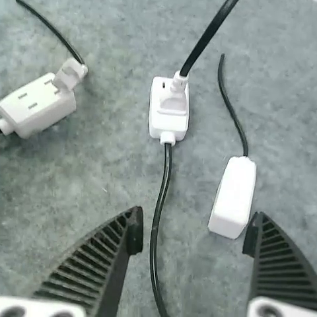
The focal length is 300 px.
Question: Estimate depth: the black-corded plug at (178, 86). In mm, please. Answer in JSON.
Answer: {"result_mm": 202}

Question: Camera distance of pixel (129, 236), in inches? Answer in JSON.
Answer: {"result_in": 4.6}

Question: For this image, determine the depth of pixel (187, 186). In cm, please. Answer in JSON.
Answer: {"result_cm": 21.9}

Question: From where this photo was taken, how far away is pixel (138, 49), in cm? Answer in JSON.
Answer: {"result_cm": 29.0}

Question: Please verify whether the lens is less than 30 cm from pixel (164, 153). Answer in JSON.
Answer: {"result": true}

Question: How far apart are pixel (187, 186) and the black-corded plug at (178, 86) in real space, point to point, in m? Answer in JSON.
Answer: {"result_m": 0.072}

